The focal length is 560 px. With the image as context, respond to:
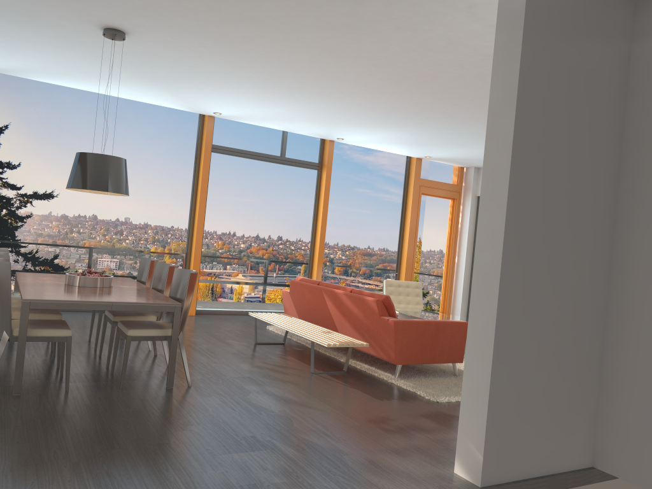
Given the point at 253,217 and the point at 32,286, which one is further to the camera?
the point at 253,217

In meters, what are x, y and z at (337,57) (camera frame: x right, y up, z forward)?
(0.11, 1.78, 5.53)

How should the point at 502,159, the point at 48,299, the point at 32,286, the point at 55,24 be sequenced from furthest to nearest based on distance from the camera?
the point at 55,24
the point at 32,286
the point at 48,299
the point at 502,159

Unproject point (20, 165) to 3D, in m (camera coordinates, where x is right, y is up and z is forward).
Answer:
(-4.19, 1.02, 7.75)

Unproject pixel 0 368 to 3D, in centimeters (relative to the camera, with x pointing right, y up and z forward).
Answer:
(-276, -110, 479)

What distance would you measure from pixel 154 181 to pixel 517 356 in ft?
21.9

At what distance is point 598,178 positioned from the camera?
3698 mm

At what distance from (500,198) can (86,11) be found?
3924mm

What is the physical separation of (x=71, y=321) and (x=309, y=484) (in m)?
5.30

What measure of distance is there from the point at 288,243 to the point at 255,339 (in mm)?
3072

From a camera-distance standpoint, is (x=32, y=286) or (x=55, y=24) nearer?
(x=32, y=286)

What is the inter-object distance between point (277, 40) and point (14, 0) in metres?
2.27

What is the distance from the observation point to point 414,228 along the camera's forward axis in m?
11.0

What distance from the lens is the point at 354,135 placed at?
9.36 meters

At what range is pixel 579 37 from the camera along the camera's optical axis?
3547 millimetres

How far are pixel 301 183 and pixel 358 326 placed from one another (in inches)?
170

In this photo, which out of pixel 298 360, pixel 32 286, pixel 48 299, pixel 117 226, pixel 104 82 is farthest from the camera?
pixel 117 226

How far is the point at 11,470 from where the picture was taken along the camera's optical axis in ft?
9.58

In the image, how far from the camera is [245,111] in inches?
328

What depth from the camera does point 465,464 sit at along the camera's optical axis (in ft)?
11.1

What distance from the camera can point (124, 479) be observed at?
2941 millimetres

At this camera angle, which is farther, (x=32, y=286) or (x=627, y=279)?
(x=32, y=286)

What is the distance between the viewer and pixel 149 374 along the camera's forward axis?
5091 mm
